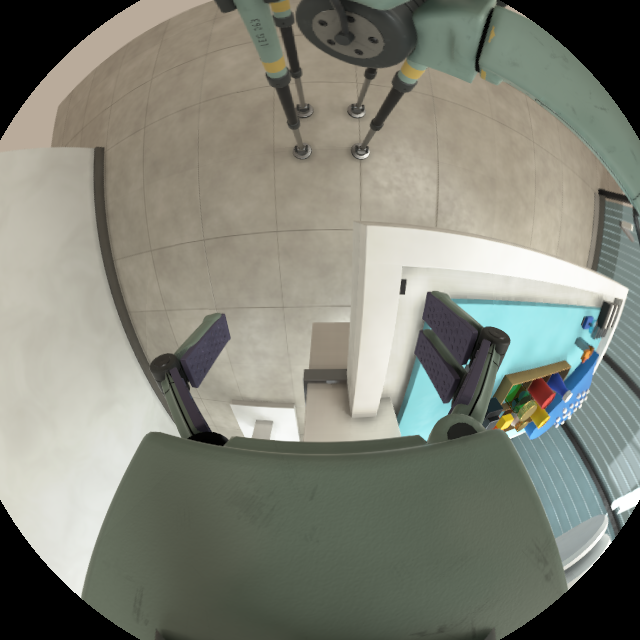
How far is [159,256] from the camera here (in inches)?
45.43

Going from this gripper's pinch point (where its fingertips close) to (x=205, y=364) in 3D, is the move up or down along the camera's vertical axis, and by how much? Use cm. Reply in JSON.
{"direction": "down", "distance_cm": 2.0}

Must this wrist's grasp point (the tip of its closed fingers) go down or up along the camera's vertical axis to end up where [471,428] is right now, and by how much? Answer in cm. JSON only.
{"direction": "down", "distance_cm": 2.1}

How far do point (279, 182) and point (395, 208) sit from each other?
0.63 m

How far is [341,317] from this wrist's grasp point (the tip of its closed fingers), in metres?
1.23

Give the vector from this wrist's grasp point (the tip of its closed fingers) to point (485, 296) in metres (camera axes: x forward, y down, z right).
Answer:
(0.197, -0.046, 0.303)

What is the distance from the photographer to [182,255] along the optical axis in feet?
3.81

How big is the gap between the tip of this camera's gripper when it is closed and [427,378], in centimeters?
33.9

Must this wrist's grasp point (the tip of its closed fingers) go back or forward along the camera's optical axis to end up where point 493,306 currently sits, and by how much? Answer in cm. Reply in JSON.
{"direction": "forward", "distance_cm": 17.6}

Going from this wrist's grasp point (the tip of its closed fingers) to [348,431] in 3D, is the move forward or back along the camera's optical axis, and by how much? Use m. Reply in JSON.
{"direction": "forward", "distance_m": 0.238}

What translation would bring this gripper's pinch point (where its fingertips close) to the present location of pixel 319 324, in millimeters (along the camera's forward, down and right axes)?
(600, 12, -4)

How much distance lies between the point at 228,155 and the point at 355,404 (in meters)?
1.30

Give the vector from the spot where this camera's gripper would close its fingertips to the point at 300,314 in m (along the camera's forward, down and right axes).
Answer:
(1.215, -0.037, -0.122)

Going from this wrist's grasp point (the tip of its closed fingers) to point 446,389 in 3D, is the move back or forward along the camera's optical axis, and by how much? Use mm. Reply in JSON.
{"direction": "back", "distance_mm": 35}

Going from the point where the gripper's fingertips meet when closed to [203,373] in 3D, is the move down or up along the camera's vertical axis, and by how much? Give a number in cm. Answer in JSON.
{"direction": "down", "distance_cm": 2.4}

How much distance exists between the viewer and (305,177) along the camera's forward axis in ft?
3.20

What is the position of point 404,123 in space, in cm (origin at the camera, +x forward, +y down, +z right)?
(79.6, -105.9, 45.6)

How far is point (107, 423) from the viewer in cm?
99.1

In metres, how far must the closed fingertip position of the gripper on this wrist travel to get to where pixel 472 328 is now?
0.08

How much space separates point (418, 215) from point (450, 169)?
372 mm
